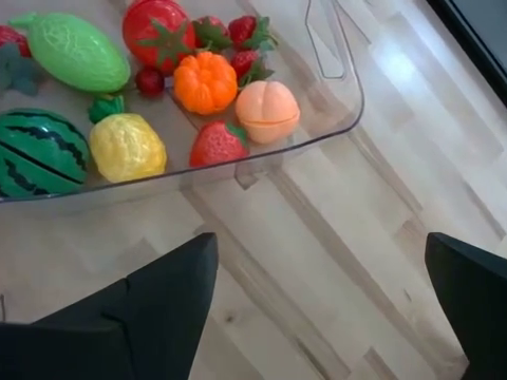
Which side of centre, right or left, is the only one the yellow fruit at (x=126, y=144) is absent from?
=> Right
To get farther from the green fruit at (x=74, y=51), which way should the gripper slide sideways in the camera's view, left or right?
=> Right
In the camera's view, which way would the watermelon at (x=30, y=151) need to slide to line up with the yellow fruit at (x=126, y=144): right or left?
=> Right
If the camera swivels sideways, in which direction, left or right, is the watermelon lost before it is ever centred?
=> Right
